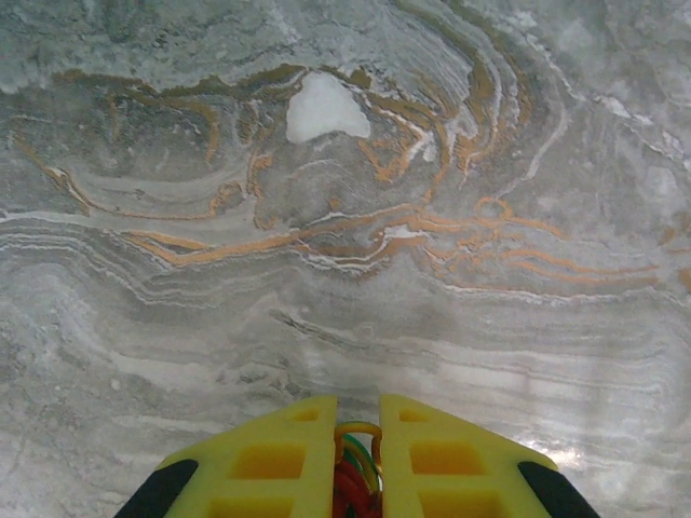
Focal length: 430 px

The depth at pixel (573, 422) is 0.114 m.
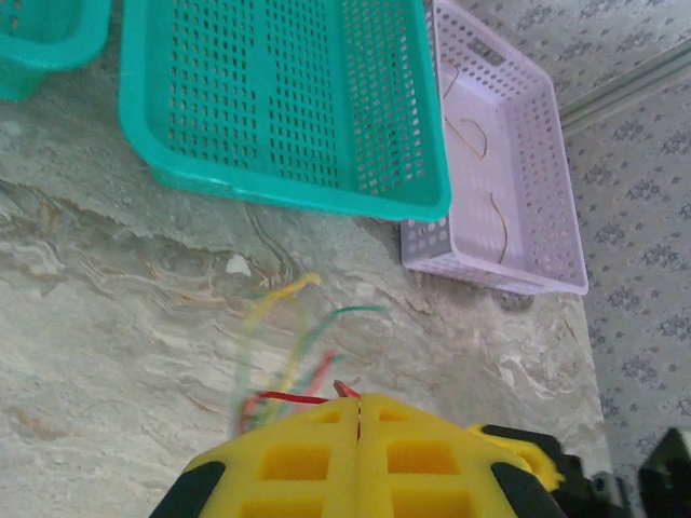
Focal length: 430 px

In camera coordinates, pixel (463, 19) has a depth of 0.523 m.
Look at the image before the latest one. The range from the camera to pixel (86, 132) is 0.107 m.
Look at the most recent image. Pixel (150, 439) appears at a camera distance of 0.285 m.
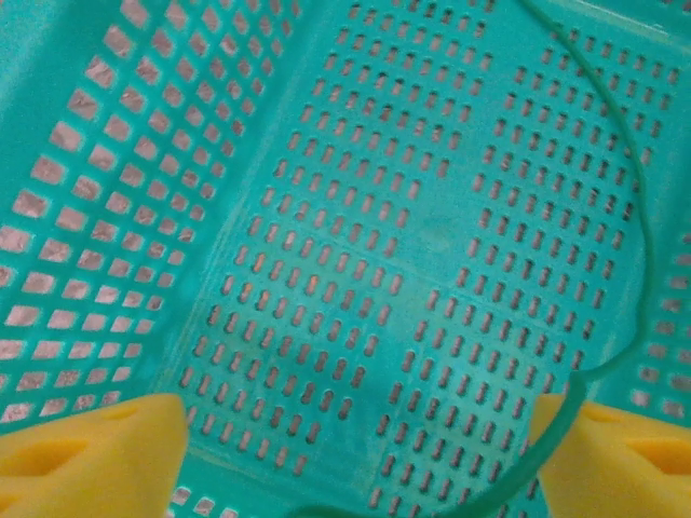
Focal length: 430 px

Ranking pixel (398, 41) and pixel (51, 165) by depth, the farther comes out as pixel (398, 41).
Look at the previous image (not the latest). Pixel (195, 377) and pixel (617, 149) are 0.793 m apart.
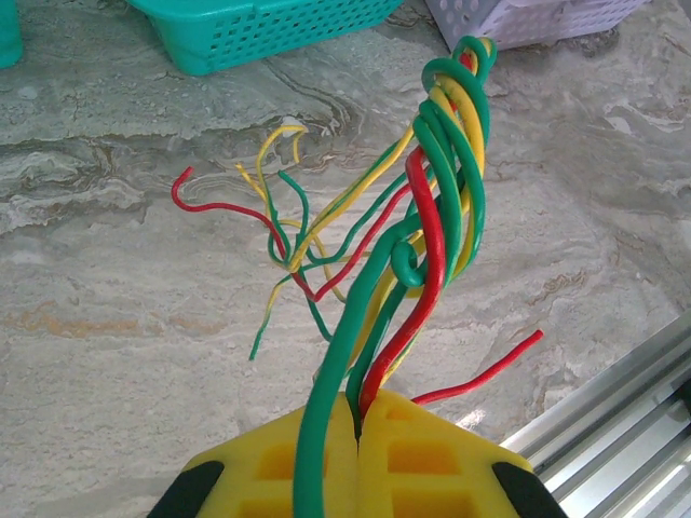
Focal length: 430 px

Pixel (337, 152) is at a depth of 0.343 m.
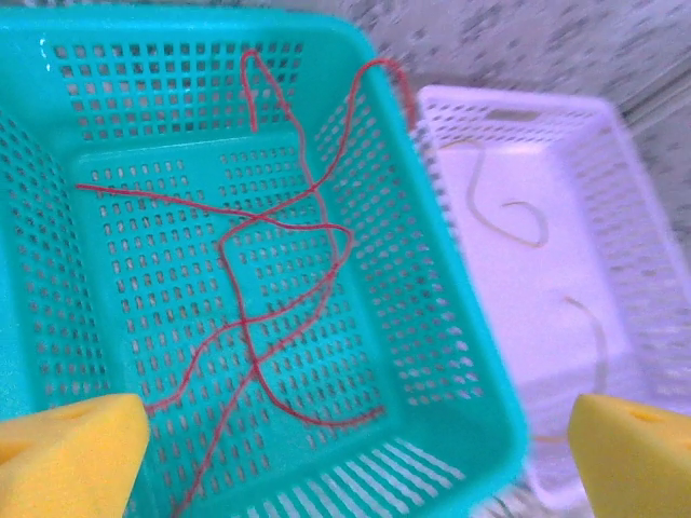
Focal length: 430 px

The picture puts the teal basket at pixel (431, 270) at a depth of 0.300 m.
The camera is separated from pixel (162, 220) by 0.328 m.
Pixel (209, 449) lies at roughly 0.289 m from the camera.
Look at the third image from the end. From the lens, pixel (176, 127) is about 0.155 m away.
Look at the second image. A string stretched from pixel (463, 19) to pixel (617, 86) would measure 0.394 m.
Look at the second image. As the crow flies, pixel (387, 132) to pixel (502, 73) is 0.303 m.
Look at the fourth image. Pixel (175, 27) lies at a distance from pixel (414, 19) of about 0.248 m.
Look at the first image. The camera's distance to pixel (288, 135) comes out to 0.109 m.
